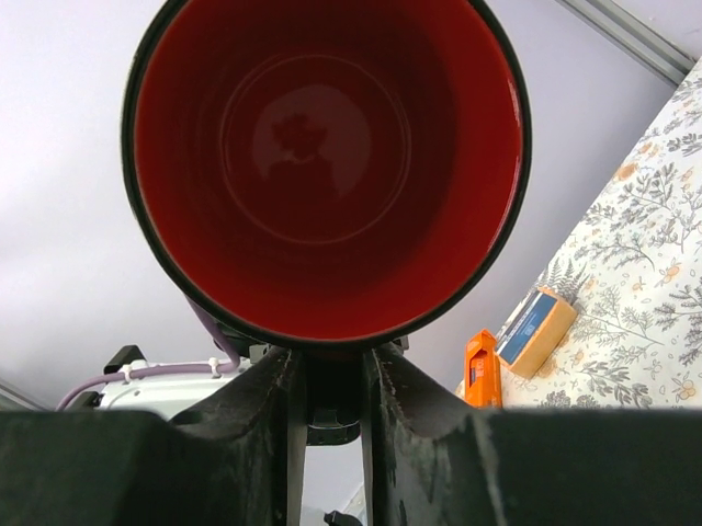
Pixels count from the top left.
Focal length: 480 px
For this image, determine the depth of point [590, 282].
60.6 centimetres.
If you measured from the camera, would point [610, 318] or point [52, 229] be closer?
Point [610, 318].
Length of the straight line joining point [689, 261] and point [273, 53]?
50.3 centimetres.
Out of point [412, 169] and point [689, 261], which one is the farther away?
Point [689, 261].
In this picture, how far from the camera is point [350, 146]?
15.3 centimetres.
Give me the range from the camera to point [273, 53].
13.6 centimetres.
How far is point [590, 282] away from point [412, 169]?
53.7 centimetres.
